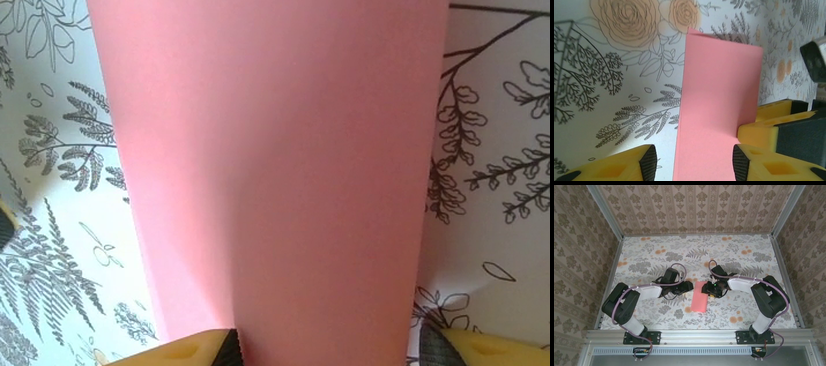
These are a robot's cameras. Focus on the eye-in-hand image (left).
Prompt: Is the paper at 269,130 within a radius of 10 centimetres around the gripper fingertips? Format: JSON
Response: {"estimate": true}

